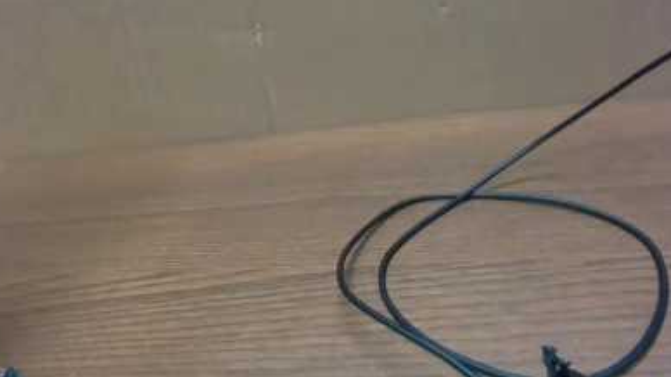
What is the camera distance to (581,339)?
12.79 inches

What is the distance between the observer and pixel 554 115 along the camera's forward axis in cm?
57.6

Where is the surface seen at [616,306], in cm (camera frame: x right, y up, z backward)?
(16.0, -6.9, -34.2)

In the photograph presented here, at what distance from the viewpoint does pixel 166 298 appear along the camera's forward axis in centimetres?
40.5

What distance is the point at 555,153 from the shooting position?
1.665 ft

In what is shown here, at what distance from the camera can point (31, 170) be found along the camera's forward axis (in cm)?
66.6

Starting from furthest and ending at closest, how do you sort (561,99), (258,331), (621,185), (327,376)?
(561,99)
(621,185)
(258,331)
(327,376)

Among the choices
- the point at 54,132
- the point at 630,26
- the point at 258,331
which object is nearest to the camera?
the point at 258,331

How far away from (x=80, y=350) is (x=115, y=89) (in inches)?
14.43

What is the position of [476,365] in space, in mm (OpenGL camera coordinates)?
(75, -97, -315)

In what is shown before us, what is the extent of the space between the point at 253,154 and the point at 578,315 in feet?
1.190

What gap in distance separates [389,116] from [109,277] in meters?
0.338

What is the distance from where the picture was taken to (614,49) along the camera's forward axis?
1.855ft

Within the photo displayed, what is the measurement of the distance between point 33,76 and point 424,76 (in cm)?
46.0

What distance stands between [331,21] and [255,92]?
11.6 centimetres

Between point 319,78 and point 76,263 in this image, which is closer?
point 76,263

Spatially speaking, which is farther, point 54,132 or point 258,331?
point 54,132

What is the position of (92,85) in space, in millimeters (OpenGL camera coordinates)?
(-290, 123, -641)

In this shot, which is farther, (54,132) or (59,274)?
(54,132)

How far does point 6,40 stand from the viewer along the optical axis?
2.050 ft

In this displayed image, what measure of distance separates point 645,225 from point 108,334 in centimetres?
37.8

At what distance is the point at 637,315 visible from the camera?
0.335 meters

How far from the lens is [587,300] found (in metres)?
0.351
